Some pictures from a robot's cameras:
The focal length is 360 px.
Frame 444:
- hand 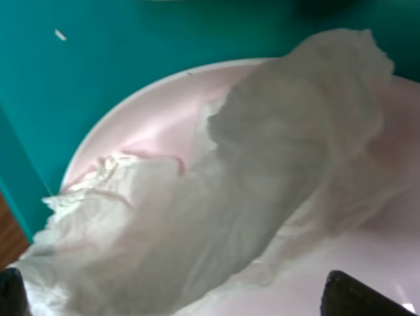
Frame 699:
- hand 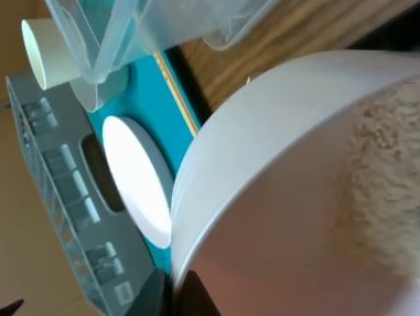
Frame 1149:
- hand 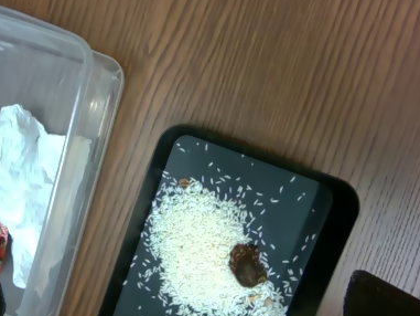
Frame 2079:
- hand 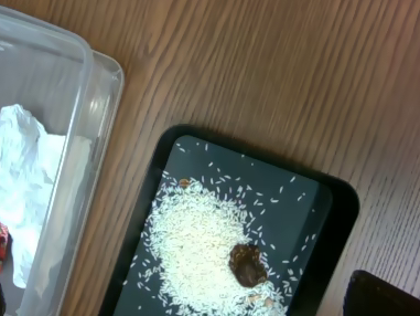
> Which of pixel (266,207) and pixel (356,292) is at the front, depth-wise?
pixel (356,292)
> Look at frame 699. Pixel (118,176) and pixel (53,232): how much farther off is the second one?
48.2 centimetres
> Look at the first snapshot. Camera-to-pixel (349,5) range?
10.5 centimetres
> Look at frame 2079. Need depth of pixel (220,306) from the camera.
37.5 centimetres
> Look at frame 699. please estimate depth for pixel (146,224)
50.3 centimetres
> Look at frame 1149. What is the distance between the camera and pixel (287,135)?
36.2 centimetres
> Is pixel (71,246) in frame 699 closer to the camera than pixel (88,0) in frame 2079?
no
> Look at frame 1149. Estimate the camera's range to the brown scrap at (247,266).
36.4 centimetres
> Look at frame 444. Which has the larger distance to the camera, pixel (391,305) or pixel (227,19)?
pixel (227,19)
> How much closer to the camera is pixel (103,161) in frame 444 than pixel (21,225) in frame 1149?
20.9 centimetres
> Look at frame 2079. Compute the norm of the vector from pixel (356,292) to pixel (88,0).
36.6 centimetres
